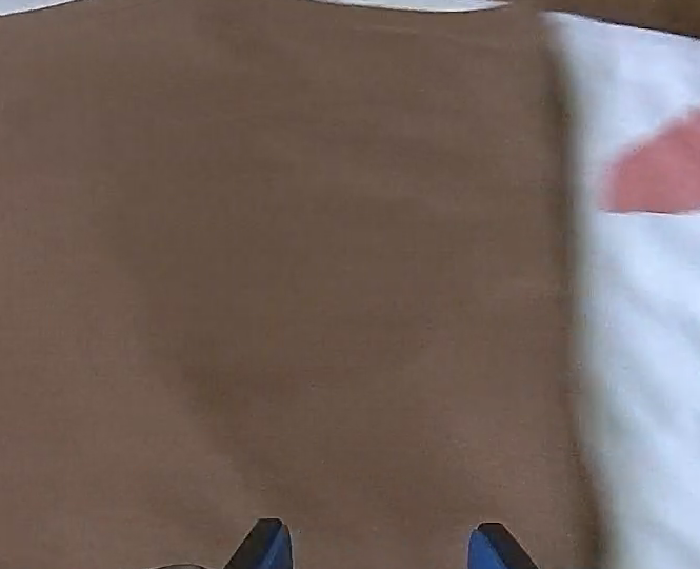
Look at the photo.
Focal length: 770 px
1. Depth estimate for the spot at 454,325, please. Use mm.
From where the picture was taken, the spot at 454,325 is about 243 mm away.
2. I want to know how far the spot at 500,199 is from the camera. Use mm.
Looking through the camera, the spot at 500,199 is about 282 mm away.
3. Nearer to camera: the spot at 686,298, or the spot at 57,4?
Of the spot at 686,298 and the spot at 57,4, the one in front from the camera's view is the spot at 686,298.
4. What's the camera's distance to the spot at 457,244 (mm)?
Judging by eye, the spot at 457,244 is 268 mm from the camera.
5. In the actual world, the spot at 454,325 is how far from the spot at 686,298 (mm)?
The spot at 454,325 and the spot at 686,298 are 80 mm apart.
6. So how far away from us is the spot at 697,250 in this picture (mm)?
The spot at 697,250 lies at roughly 261 mm from the camera.
7. Checking: how far is the spot at 638,380 from the spot at 697,250 (mm)?
Between the spot at 638,380 and the spot at 697,250, the distance is 63 mm.
